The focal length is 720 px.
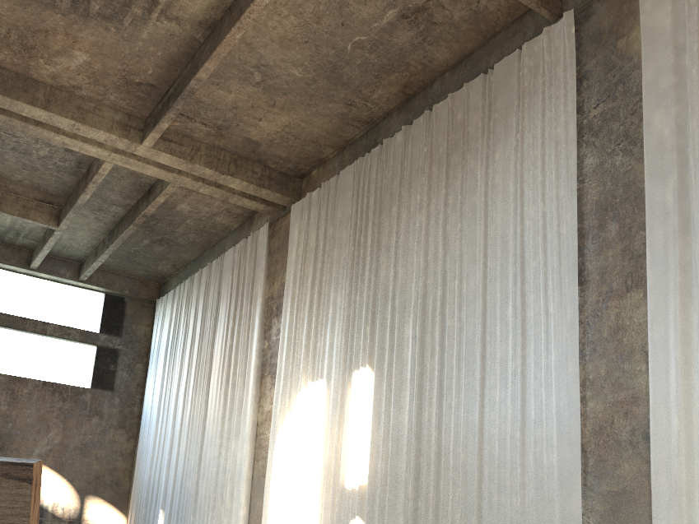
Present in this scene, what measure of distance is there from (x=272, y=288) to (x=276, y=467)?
14.3 feet

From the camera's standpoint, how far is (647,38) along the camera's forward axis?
29.9ft

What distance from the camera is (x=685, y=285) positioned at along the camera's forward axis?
7665mm

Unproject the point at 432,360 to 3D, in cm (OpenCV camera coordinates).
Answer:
(125, 148, 1077)

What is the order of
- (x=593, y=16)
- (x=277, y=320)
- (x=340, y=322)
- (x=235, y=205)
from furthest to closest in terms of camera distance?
(x=235, y=205) → (x=277, y=320) → (x=340, y=322) → (x=593, y=16)

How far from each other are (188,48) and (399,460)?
302 inches

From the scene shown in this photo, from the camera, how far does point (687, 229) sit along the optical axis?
7.89m

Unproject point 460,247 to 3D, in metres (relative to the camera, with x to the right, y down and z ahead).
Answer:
(1.65, -0.21, 10.94)

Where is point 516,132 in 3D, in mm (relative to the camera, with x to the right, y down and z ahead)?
(2357, -1795, 10610)

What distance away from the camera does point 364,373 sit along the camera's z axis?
12.2 m

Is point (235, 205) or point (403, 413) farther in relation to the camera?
point (235, 205)

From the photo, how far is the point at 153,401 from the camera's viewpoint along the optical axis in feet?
69.0

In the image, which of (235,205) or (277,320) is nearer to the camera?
(277,320)

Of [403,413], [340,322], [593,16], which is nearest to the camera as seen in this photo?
[593,16]

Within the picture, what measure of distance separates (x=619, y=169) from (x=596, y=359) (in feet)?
7.72

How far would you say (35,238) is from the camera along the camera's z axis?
823 inches

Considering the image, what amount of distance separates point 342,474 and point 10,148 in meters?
10.4

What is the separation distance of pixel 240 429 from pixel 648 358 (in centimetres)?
989

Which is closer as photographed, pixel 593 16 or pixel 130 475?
pixel 593 16

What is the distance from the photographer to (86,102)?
14.3 meters

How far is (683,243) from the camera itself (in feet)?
25.7

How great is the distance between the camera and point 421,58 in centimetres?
1260

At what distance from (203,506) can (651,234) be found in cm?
1210
